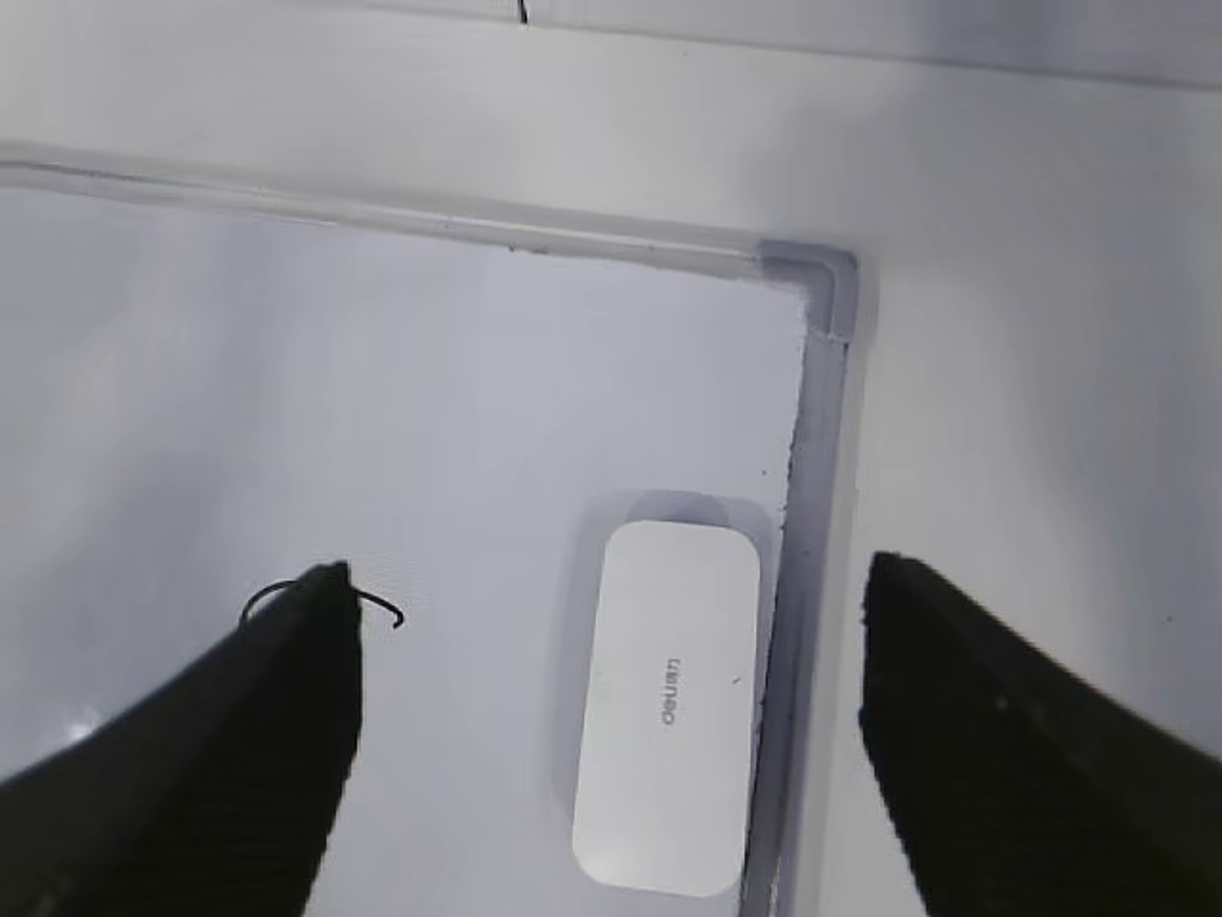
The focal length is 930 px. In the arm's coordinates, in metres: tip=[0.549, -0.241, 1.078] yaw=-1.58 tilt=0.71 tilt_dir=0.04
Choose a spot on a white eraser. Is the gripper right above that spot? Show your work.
White eraser: pixel (663, 772)
Going straight down, the gripper lands at: (625, 670)
Offset right in the image: about 0.013 m
Offset up in the image: about -0.036 m
Image right, in the arm's axes = (cos(yaw), sin(yaw)) = (cos(-1.58), sin(-1.58)) = (-0.009, -1.000)
Image up, in the arm's axes = (-sin(yaw), cos(yaw)) = (1.000, -0.009)
Move = offset right * image right + offset up * image up = 0.013 * (-0.009, -1.000) + (-0.036) * (1.000, -0.009) = (-0.036, -0.013) m
Target = tip + move = (0.549, -0.241) + (-0.036, -0.013) = (0.513, -0.254) m
Distance to move = sqrt((-0.036)^2 + (-0.013)^2) = 0.038 m
Lined up (within 0.02 m)? 0.038 >= 0.02, so no
